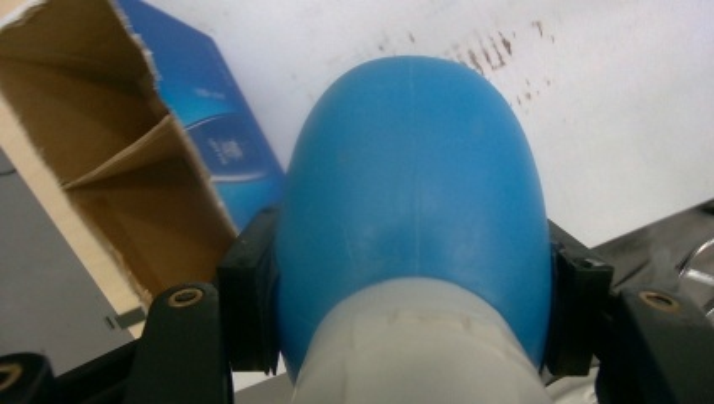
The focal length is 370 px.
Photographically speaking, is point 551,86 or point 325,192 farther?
point 551,86

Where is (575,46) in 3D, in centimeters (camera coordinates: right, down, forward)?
(21.8, -15.4, 35.8)

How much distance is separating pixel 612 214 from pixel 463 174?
412 millimetres

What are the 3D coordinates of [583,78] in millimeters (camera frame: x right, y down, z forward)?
(230, -124, 364)

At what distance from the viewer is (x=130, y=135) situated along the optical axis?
338 millimetres

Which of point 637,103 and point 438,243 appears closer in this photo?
point 438,243

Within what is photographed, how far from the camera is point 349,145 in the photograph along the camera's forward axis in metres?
0.077

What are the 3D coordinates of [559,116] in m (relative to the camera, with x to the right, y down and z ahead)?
(0.211, -0.087, 0.374)

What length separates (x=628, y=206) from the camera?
1.280 feet

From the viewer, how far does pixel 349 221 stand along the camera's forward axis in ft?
0.236

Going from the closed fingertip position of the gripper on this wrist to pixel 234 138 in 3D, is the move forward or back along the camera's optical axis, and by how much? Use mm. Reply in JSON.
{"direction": "forward", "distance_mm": 203}

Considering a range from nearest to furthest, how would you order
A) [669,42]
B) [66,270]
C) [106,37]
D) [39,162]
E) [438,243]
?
[438,243] → [106,37] → [669,42] → [39,162] → [66,270]

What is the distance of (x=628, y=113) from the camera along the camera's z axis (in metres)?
0.369

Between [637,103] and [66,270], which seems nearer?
[637,103]

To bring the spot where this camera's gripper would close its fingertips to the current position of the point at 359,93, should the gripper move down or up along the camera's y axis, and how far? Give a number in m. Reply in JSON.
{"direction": "up", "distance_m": 0.031}

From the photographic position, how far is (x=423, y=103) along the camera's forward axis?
7.8 cm

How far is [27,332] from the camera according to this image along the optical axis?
3.647 feet

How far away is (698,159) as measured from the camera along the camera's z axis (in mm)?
375

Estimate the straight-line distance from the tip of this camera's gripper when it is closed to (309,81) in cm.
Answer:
30.6

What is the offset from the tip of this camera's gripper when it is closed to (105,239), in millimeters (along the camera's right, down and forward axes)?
(-191, 21, 148)

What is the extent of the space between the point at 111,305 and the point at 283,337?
0.503 meters

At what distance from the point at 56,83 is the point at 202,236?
0.568 ft

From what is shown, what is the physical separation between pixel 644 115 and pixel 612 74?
54 millimetres

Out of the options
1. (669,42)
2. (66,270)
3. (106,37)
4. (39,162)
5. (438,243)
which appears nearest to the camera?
(438,243)

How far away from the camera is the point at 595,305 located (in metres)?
0.073

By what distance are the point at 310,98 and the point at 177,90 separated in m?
0.153

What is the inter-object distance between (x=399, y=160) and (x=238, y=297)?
0.042 m
